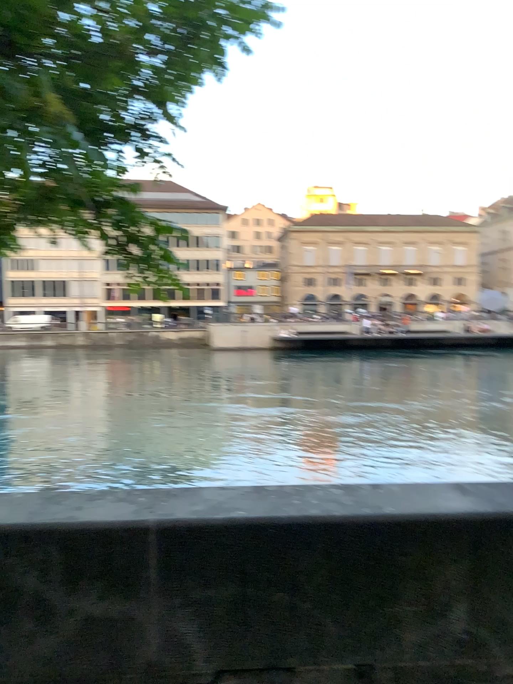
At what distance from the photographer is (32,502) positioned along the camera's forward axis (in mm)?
2289

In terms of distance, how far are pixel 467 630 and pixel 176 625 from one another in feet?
3.83

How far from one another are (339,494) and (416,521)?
32 centimetres

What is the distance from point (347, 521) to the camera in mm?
2244

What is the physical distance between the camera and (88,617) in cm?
219

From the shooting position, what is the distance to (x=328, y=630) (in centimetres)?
224

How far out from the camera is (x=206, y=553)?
7.25 ft

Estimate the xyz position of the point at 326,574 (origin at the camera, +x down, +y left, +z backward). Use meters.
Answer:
(0.95, -0.28, -2.23)

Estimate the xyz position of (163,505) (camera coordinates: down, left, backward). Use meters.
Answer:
(0.70, 0.38, -2.31)

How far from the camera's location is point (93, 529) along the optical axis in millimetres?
2184

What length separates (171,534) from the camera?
7.21ft

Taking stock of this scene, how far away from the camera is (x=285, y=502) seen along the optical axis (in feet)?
7.61

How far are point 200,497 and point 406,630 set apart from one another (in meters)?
0.98

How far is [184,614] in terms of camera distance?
7.25ft

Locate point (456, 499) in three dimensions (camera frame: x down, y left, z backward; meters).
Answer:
(0.67, -0.81, -2.28)
